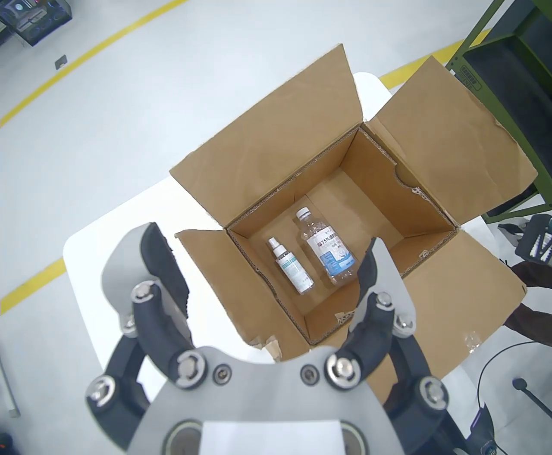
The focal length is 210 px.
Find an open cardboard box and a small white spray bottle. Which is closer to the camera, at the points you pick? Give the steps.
Open cardboard box: at (436, 154), depth ≈ 30.0 cm
Small white spray bottle: at (292, 266), depth ≈ 44.3 cm
Compare the depths: 30.0 < 44.3
Closer: open cardboard box
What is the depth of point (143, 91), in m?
1.35
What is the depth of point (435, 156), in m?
0.30
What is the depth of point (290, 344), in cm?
25.7
